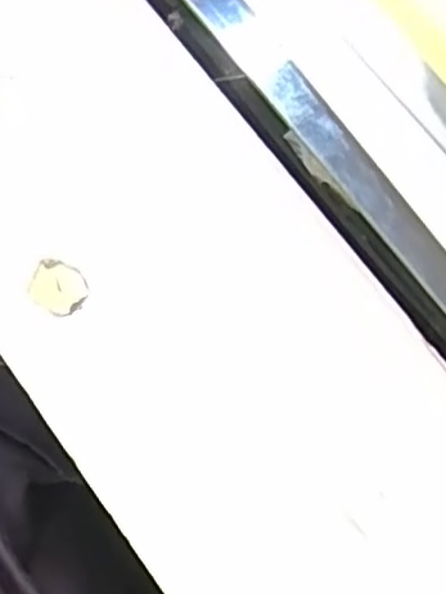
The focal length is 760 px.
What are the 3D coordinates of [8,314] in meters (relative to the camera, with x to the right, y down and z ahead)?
(-0.068, 0.006, 0.236)

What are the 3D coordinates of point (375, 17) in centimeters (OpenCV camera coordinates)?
(5.1, -9.4, 25.8)

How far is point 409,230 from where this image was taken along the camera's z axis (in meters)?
0.24

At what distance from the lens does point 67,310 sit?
0.783 ft

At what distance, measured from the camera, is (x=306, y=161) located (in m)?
0.27

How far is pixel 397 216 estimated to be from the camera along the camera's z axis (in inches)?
9.43

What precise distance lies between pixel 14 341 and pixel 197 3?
127 mm

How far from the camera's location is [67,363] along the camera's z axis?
9.26 inches

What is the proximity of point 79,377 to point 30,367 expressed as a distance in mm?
16

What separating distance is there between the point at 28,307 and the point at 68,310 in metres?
0.01

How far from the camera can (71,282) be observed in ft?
0.79

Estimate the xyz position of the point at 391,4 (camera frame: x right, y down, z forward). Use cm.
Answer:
(5.6, -9.9, 25.8)

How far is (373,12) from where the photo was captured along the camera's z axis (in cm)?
25.7

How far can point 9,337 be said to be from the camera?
23.5 centimetres

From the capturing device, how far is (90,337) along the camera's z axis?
23.8 centimetres
